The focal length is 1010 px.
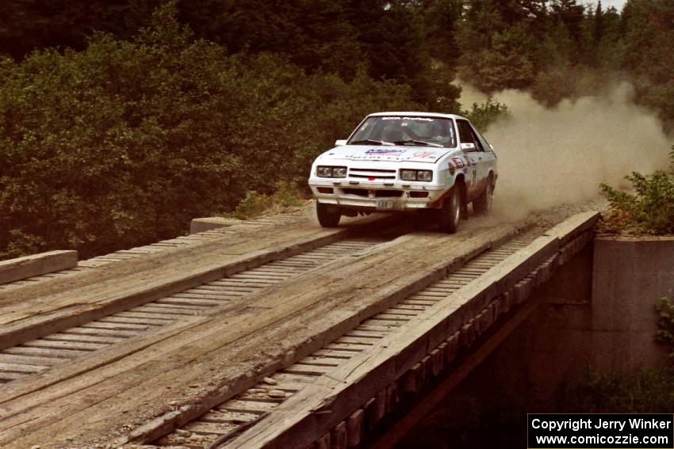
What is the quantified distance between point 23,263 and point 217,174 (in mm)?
17554

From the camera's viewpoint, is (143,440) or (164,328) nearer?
(143,440)

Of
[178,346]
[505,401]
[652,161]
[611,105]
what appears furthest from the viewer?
[611,105]

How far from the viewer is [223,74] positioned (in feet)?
97.3

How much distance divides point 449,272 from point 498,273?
61 centimetres

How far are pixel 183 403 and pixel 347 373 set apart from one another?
3.50 ft

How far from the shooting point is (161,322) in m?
7.93

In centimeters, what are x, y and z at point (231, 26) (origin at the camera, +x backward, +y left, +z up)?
(-3938, 411, 775)

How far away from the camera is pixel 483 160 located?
15.2 metres

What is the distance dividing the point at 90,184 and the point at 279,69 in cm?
1226

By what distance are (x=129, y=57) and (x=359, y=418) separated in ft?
77.7

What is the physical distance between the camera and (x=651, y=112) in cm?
5441

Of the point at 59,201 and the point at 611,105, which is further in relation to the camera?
the point at 611,105

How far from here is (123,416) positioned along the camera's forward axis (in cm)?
510

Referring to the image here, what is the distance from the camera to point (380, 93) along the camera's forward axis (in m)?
38.4

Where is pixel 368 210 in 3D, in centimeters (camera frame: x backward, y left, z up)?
(-1308, -41, 19)

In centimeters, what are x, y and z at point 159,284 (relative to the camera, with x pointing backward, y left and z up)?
(-895, 157, -54)

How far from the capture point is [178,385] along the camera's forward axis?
569 centimetres

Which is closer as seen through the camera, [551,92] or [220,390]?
[220,390]

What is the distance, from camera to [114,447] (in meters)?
4.62

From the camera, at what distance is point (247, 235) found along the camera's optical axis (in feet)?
43.0

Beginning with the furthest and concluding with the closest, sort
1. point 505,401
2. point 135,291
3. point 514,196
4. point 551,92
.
1. point 551,92
2. point 514,196
3. point 505,401
4. point 135,291

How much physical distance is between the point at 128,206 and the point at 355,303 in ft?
60.0
